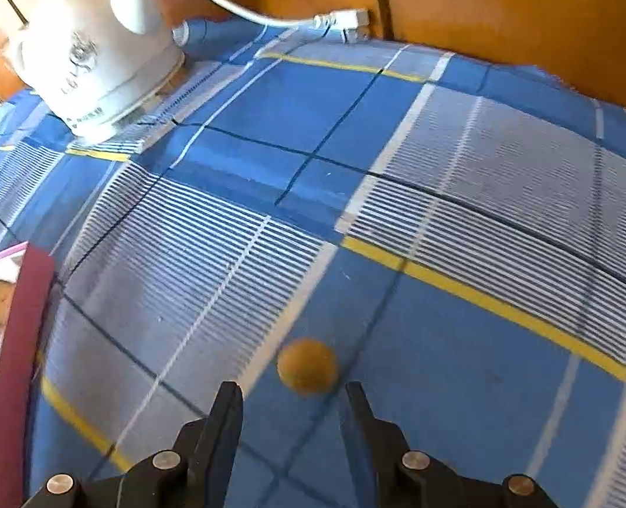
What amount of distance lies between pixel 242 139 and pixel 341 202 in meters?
0.093

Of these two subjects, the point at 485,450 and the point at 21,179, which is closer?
the point at 485,450

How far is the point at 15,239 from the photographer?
264 millimetres

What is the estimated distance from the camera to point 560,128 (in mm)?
197

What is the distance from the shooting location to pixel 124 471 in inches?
5.34

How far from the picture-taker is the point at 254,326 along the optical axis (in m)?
0.167

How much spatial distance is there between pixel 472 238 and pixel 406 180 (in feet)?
0.165

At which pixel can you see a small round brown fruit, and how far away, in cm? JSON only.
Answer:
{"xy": [307, 365], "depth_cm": 13.5}

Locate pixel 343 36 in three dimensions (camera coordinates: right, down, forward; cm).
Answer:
(3.2, -21.2, 30.3)

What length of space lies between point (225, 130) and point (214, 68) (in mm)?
134

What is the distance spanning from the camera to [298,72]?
0.276m

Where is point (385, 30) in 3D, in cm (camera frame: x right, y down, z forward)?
(7.4, -22.3, 30.3)

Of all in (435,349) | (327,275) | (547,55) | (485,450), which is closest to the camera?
(485,450)

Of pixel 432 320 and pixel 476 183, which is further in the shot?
pixel 476 183

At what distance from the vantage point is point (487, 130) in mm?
205

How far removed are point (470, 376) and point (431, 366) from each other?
0.060ft

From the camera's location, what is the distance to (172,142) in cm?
25.5

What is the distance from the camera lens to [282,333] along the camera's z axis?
0.163 m

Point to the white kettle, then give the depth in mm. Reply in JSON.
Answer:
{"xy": [96, 57], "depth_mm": 239}
